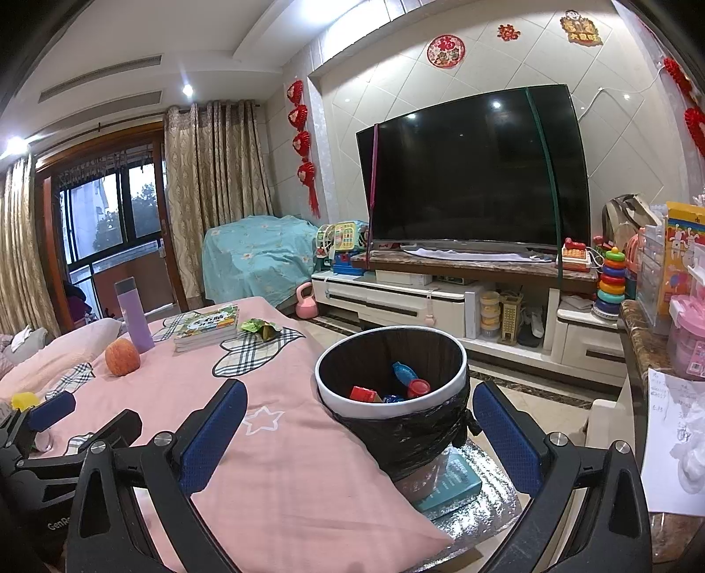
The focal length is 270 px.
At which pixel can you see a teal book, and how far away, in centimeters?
[449,480], 36.8 centimeters

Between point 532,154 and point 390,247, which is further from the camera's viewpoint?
point 390,247

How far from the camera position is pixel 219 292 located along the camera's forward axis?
6.662 feet

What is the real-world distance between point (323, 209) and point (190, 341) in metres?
1.716

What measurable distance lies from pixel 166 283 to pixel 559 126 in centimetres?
435.6

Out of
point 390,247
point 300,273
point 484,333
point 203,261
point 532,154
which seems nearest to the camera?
point 532,154

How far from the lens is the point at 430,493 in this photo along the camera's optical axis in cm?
35.1

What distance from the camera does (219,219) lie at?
232.5cm

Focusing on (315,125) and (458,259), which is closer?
(458,259)

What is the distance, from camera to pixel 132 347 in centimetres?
46.1

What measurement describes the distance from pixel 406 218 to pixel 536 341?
902 mm

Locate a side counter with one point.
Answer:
[638,344]

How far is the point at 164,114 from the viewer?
65.05 inches

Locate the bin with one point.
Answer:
(391, 396)

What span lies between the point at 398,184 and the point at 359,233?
43.4cm

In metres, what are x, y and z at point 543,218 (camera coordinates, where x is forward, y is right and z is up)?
(0.878, 0.751, 0.345)

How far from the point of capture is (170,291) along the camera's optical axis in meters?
3.228

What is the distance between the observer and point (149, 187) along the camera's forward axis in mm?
2733

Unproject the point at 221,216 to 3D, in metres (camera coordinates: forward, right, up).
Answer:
(2.333, -1.347, 0.852)

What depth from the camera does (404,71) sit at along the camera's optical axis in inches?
47.44
